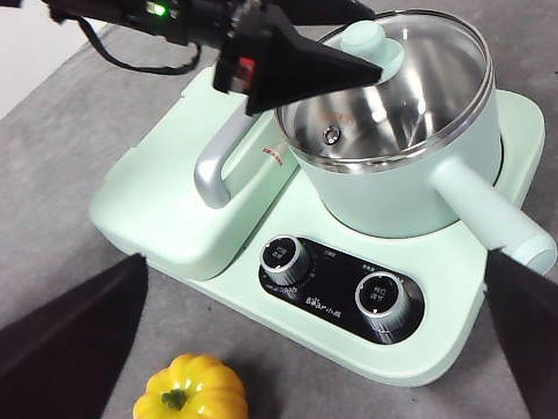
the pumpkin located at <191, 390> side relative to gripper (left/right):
left
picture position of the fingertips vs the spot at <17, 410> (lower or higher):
higher
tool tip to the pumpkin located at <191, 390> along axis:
0.176 meters
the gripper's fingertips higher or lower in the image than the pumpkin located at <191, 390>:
higher
